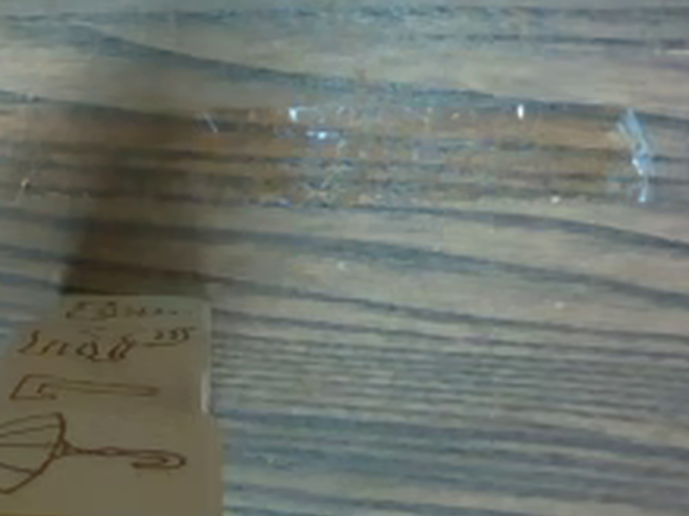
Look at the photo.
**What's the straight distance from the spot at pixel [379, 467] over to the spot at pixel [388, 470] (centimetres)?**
0.2 cm.

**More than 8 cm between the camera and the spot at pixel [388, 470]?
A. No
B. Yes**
B

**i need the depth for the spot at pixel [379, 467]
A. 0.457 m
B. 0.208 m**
B

